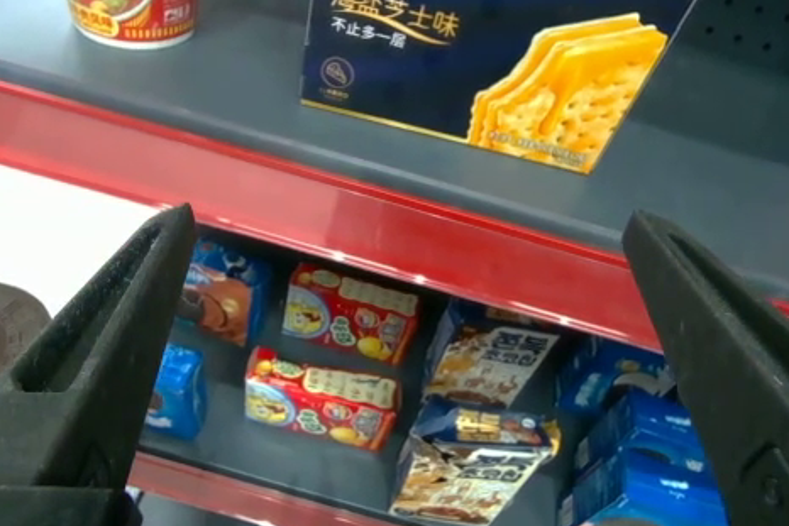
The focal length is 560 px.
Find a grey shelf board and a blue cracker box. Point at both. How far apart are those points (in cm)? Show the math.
Grey shelf board: at (744, 156), depth ≈ 33.8 cm
Blue cracker box: at (488, 46), depth ≈ 24.2 cm
Offset across the image ≈ 17.9 cm
Depth offset = 33.8 − 24.2 = 9.6 cm
Total distance = √(offset across the image² + depth offset²) = √(17.9² + 9.6²) = 20.3 cm
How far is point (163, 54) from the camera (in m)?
0.283
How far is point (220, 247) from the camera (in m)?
0.578
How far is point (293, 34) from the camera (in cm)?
32.3
